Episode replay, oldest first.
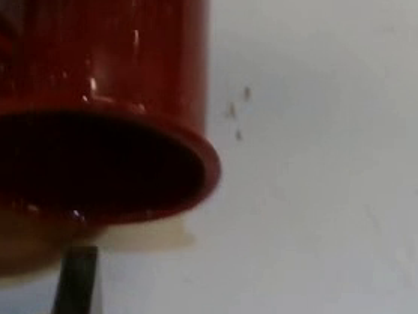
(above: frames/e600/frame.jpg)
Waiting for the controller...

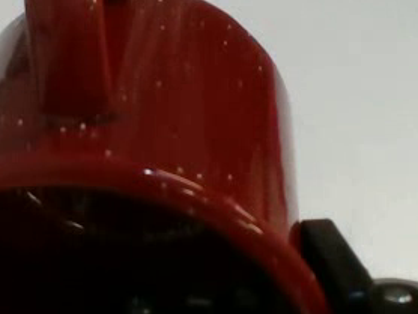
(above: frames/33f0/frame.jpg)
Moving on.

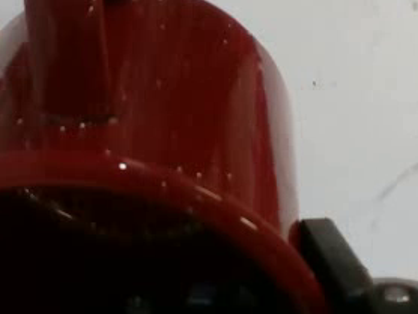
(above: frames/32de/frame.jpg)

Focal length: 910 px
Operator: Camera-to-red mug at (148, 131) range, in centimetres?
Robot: 14.1 cm
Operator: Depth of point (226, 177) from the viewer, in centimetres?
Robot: 14.2 cm
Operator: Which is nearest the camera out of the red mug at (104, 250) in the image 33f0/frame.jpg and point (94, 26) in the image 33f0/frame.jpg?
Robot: point (94, 26) in the image 33f0/frame.jpg
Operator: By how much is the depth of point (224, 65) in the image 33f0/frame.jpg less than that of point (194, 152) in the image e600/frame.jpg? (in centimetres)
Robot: 13.1 cm
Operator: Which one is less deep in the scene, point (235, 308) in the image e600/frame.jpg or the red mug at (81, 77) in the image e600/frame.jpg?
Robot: the red mug at (81, 77) in the image e600/frame.jpg
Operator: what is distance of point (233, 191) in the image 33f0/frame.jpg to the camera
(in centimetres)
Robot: 14.0 cm
